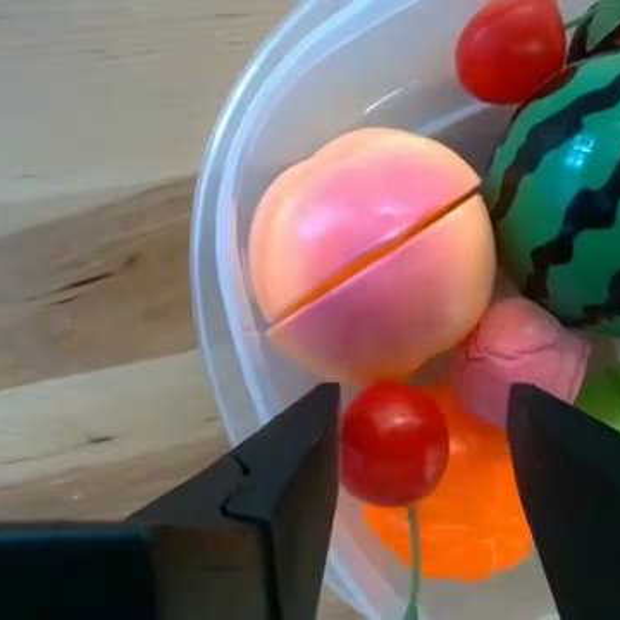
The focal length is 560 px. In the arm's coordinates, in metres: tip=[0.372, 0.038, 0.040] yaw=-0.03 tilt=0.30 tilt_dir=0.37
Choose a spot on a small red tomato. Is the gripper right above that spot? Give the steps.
Small red tomato: at (393, 445)
Going straight down, the gripper lands at: (436, 413)
Gap right in the image ≈ -0.010 m
Gap up in the image ≈ -0.003 m
Image right, in the arm's axes = (cos(yaw), sin(yaw)) = (cos(-0.03), sin(-0.03)) = (1.000, -0.030)
Image up, in the arm's axes = (-sin(yaw), cos(yaw)) = (0.030, 1.000)
Move = gap right × image right + gap up × image up = -0.010 × (1.000, -0.030) + (-0.003) × (0.030, 1.000) = (-0.010, -0.003) m
Goal = tip + move = (0.372, 0.038) + (-0.010, -0.003) = (0.362, 0.035) m
Distance to move = √((-0.010)² + (-0.003)²) = 0.010 m
Lined up (within 0.02 m)? 0.010 < 0.02, so yes
